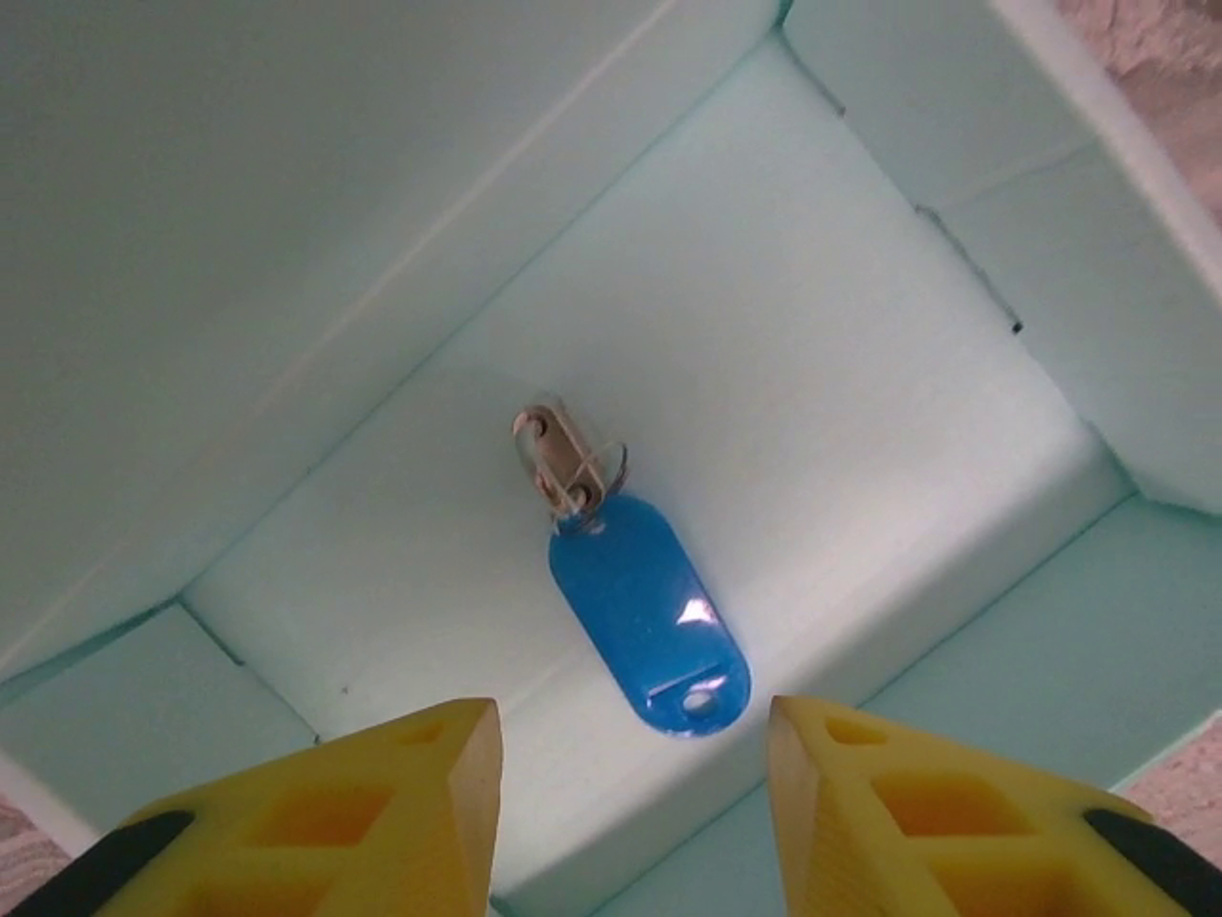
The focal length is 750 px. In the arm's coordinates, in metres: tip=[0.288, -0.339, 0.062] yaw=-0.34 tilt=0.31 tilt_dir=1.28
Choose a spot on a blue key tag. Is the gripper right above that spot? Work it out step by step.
Blue key tag: pixel (625, 574)
Where the gripper would land: (633, 638)
Offset right in the image ≈ -0.002 m
Offset up in the image ≈ 0.011 m
Image right, in the arm's axes = (cos(yaw), sin(yaw)) = (cos(-0.34), sin(-0.34)) = (0.943, -0.333)
Image up, in the arm's axes = (-sin(yaw), cos(yaw)) = (0.333, 0.943)
Move = offset right · image right + offset up · image up = -0.002 · (0.943, -0.333) + 0.011 · (0.333, 0.943) = (0.002, 0.011) m
Goal = tip + move = (0.288, -0.339) + (0.002, 0.011) = (0.290, -0.328) m
Distance to move = √(0.002² + 0.011²) = 0.011 m
Lined up (within 0.02 m)? 0.011 < 0.02, so yes
